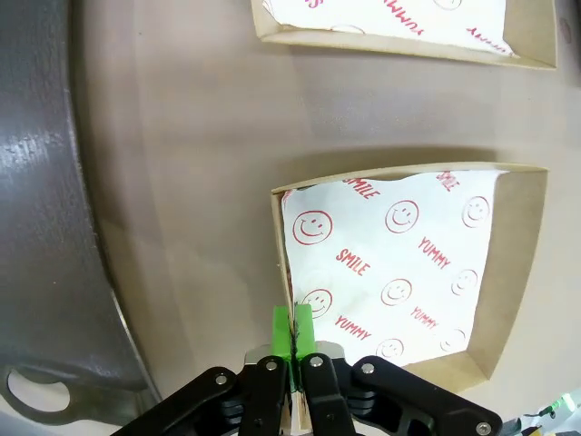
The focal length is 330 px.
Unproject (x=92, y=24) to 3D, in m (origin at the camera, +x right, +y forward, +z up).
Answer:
(-0.093, 0.114, 0.092)

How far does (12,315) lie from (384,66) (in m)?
0.283

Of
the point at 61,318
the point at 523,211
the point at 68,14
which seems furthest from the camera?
the point at 61,318

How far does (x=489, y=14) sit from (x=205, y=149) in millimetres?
151

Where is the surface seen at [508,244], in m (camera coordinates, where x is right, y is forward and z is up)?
(0.118, 0.150, -0.012)

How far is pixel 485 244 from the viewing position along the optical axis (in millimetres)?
163

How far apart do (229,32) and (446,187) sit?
12.4 centimetres

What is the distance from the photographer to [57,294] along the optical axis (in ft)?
0.538

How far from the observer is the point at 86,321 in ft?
0.563

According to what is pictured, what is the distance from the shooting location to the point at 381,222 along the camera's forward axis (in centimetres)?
15.2

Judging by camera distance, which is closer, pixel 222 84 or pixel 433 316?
pixel 222 84

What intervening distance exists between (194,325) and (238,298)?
0.033 metres

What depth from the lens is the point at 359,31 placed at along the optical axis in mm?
120

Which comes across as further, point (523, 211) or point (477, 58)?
point (523, 211)

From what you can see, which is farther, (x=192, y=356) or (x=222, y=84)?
(x=192, y=356)

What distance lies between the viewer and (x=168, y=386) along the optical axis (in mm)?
197

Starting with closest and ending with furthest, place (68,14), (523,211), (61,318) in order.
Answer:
(68,14) → (523,211) → (61,318)

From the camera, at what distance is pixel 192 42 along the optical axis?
122 millimetres

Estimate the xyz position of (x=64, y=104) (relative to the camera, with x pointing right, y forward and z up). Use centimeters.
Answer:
(-10.8, 12.4, 5.6)

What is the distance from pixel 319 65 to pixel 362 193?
6.0 cm

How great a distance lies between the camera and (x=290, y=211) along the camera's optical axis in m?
0.148

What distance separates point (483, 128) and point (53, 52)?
0.213 metres

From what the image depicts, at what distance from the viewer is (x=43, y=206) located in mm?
142
